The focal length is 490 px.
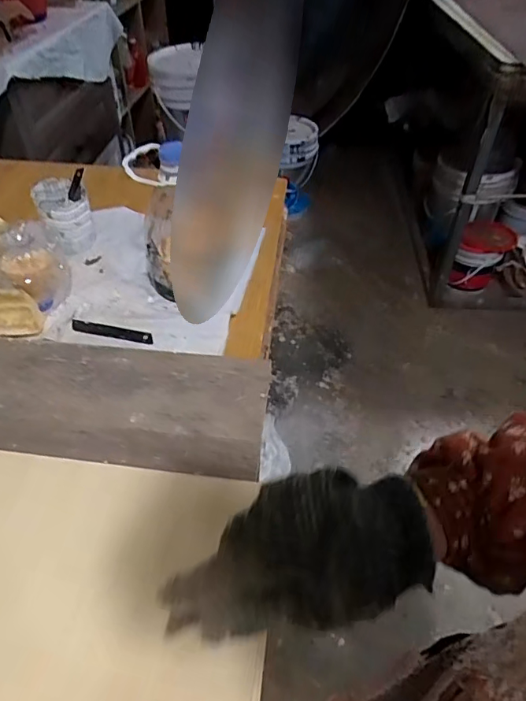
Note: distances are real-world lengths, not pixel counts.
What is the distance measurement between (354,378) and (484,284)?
0.648m

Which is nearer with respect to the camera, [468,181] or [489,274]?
[468,181]

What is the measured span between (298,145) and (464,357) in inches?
40.46

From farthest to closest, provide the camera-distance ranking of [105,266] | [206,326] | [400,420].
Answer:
[400,420] > [105,266] > [206,326]

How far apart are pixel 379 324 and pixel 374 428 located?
468 mm

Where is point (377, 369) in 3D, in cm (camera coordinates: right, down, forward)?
(38.9, 6.6, 167.8)

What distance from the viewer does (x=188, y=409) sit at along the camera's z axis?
463 millimetres

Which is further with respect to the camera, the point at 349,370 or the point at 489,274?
the point at 489,274

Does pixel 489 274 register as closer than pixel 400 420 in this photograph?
No

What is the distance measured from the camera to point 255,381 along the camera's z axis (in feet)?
1.610

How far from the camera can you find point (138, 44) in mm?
2129

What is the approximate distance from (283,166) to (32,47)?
1.069 metres

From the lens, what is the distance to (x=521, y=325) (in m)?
1.721

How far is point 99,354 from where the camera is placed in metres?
0.511

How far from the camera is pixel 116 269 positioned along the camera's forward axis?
0.617m

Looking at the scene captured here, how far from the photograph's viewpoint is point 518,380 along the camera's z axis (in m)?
1.524

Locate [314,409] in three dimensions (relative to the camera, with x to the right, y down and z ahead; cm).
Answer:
(15.7, 17.9, 150.6)

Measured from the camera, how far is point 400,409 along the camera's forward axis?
59.98 inches

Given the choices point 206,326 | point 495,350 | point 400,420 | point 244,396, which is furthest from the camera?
point 495,350

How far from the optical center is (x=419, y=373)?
166.5cm

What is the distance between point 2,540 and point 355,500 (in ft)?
0.836

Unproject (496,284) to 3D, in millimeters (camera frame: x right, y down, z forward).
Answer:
(855, -241, 1809)

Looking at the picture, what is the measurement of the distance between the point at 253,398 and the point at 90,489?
171 millimetres
